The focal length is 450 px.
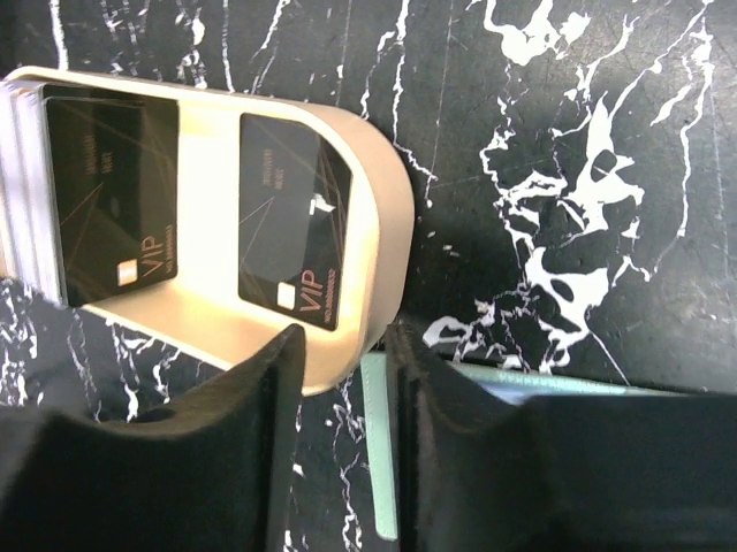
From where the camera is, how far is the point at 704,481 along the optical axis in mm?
30

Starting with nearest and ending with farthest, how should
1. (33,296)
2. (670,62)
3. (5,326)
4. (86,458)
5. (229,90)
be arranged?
(86,458)
(670,62)
(229,90)
(33,296)
(5,326)

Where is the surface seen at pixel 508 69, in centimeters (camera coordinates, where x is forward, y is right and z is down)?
(14.3, 4.4, -6.7)

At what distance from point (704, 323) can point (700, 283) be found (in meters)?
0.013

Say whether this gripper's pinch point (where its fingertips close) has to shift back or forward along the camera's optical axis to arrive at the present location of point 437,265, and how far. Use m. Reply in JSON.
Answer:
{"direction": "forward", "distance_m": 0.025}

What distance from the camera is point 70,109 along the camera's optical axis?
6.49 inches

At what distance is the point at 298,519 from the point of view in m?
0.260

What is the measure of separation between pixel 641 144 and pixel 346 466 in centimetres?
19.0

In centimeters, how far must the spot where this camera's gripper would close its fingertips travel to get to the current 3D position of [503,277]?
6.1

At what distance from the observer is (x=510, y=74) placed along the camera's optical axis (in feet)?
0.469

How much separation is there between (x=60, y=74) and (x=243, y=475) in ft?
0.551

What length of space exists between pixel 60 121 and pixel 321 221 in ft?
0.333

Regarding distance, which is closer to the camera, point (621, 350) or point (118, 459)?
point (118, 459)

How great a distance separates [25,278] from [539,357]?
0.216 meters

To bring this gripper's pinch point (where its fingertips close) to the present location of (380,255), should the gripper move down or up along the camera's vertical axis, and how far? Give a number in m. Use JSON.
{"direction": "up", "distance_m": 0.024}

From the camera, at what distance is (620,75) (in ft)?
0.428

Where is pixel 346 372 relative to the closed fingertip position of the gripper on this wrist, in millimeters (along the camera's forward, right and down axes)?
(5, 0, 15)

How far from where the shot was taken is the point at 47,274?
0.608ft

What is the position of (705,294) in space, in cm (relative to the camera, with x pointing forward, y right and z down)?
(13.8, 10.4, 0.5)

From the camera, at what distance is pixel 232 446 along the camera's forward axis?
84mm

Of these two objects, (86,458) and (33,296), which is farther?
(33,296)

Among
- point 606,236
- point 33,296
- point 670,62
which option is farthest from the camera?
point 33,296

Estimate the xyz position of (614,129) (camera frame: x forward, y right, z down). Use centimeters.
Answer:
(13.5, 7.4, -4.6)

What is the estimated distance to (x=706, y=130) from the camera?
12.6 centimetres

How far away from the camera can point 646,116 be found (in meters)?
0.131

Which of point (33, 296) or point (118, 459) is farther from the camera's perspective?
point (33, 296)

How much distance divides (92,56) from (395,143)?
16.3 centimetres
